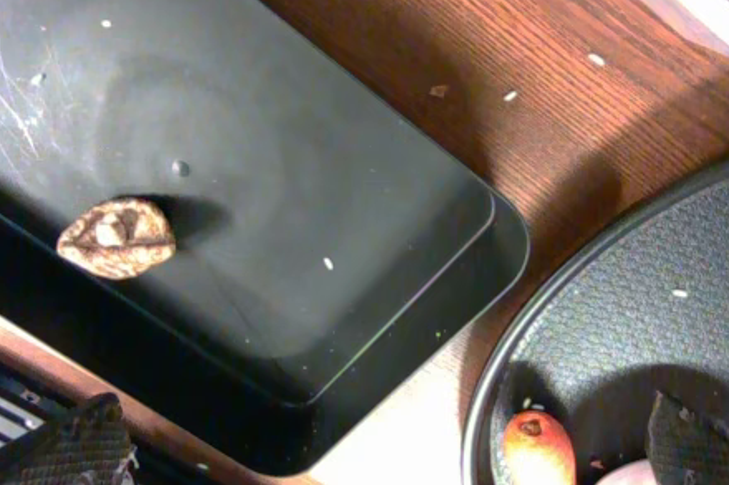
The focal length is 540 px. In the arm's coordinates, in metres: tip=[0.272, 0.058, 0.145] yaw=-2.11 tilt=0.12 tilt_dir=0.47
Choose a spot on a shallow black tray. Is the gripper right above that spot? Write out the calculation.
Shallow black tray: pixel (101, 65)
Going straight down, the gripper lands at: (425, 176)
Gap right in the image: about -0.139 m
Gap up in the image: about 0.044 m
Image right, in the arm's axes = (cos(yaw), sin(yaw)) = (cos(-2.11), sin(-2.11)) = (-0.513, -0.858)
Image up, in the arm's axes = (-sin(yaw), cos(yaw)) = (0.858, -0.513)
Move = gap right * image right + gap up * image up = -0.139 * (-0.513, -0.858) + 0.044 * (0.858, -0.513) = (0.109, 0.097) m
Target = tip + move = (0.272, 0.058) + (0.109, 0.097) = (0.381, 0.155) m
Length of the move = sqrt(0.109^2 + 0.097^2) = 0.146 m
Lined up (within 0.02 m)? 0.146 >= 0.02, so no
